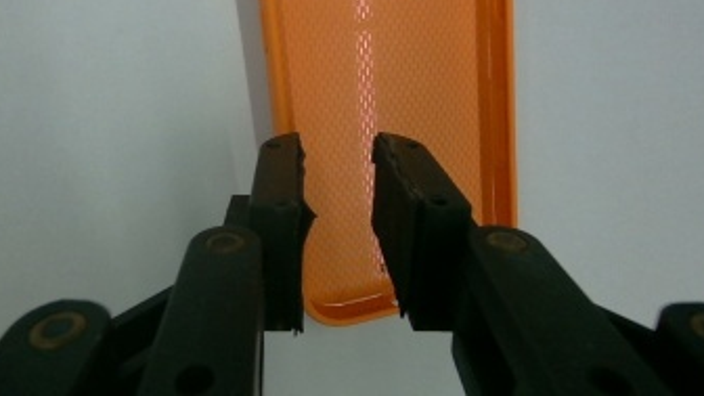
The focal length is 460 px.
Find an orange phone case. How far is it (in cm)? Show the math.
Position in the image: (386, 7)
Edge pixels: (272, 109), (511, 105)
Apparent span = √((511 - 272)² + (109 - 105)²) = 239 px
Actual span ≈ 7.6 cm
Depth = focal length × actual span / apparent span = 460 × 7.6 / 239 = 14.6 cm
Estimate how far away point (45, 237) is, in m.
0.12
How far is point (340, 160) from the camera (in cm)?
13.9
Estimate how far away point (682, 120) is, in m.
0.17
